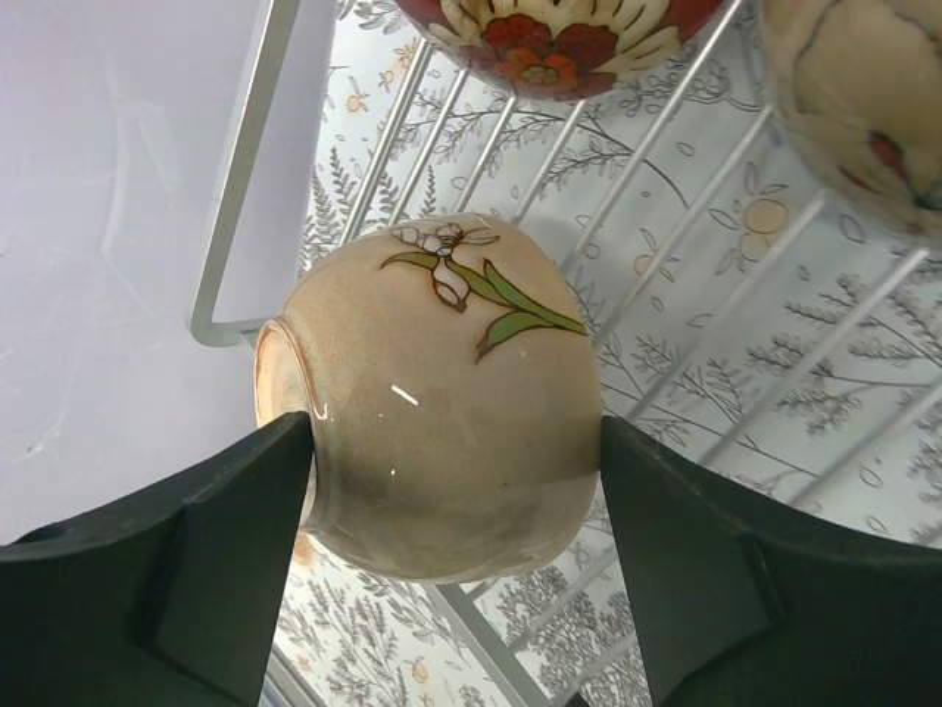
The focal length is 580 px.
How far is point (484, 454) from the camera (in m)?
0.13
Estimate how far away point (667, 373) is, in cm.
20.7
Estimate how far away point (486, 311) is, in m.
0.14
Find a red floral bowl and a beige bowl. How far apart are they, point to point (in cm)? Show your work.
Red floral bowl: at (560, 33), depth ≈ 13.5 cm
Beige bowl: at (443, 355), depth ≈ 13.4 cm
Gap across the image ≈ 8.1 cm
Depth gap = 13.5 - 13.4 = 0.1 cm
Straight-line distance = √(gap across the image² + depth gap²) = √(8.1² + 0.1²) = 8.1 cm
